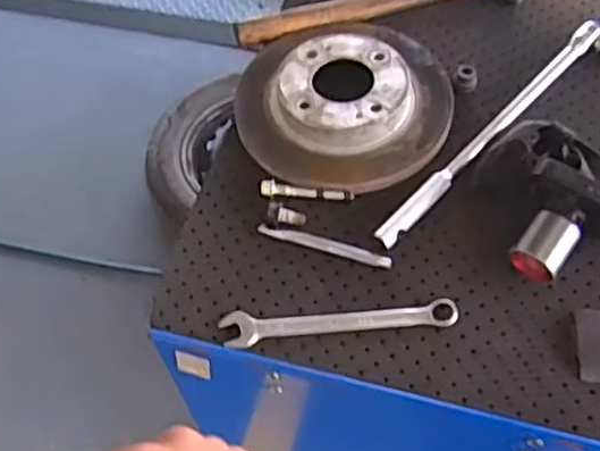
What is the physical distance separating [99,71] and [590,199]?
1831mm

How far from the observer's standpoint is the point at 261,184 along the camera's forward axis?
73.0 centimetres

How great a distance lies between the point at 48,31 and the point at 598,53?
6.048 feet

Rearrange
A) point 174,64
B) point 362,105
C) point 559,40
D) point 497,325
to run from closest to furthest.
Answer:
point 497,325, point 362,105, point 559,40, point 174,64

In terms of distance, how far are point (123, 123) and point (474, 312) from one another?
1661 millimetres

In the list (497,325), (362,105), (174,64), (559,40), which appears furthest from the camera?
(174,64)

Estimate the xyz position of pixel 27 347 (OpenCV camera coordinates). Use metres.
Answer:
(-0.716, 0.319, 1.954)

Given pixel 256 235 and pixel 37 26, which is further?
pixel 37 26

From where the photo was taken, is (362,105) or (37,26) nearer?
(362,105)

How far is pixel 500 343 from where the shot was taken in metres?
0.643

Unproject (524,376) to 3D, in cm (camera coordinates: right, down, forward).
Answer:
(19.0, 12.8, 62.4)

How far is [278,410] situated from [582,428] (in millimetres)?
1029

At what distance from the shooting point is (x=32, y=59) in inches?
88.88

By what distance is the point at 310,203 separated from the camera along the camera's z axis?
2.387 feet

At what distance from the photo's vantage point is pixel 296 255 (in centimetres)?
70.2

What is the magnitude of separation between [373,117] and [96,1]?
77.98 inches

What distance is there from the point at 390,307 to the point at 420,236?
79 millimetres

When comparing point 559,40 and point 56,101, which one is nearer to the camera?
point 559,40

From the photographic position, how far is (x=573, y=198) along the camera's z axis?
65.1cm

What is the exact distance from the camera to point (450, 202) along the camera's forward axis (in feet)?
2.357

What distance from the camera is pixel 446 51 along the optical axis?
83.5 cm

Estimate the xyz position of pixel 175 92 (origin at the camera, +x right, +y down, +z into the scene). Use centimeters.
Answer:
(-34.7, -36.8, 207.7)

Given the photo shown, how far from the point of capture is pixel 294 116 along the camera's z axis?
74.6cm
